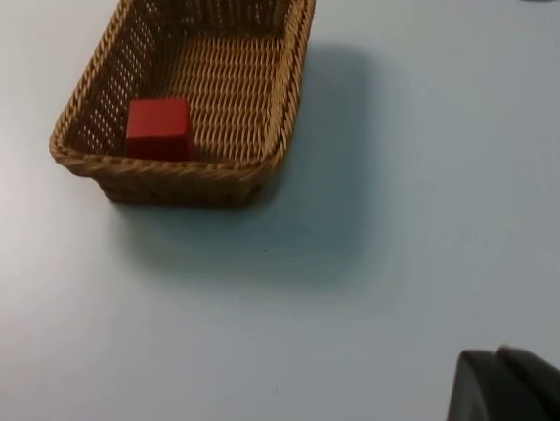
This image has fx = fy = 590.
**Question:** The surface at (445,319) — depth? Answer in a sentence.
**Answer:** The surface at (445,319) is at a depth of 439 millimeters.

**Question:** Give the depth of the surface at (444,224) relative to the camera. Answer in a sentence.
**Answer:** From the viewpoint of this photo, the surface at (444,224) is 500 millimeters away.

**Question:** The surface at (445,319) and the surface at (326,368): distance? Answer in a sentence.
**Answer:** The direct distance between the surface at (445,319) and the surface at (326,368) works out to 96 millimeters.

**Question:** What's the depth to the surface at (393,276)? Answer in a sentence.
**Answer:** Along the camera's viewing axis, the surface at (393,276) is 466 millimeters out.

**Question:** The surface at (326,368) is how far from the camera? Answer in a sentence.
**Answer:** The surface at (326,368) appears at a camera distance of 416 millimeters.

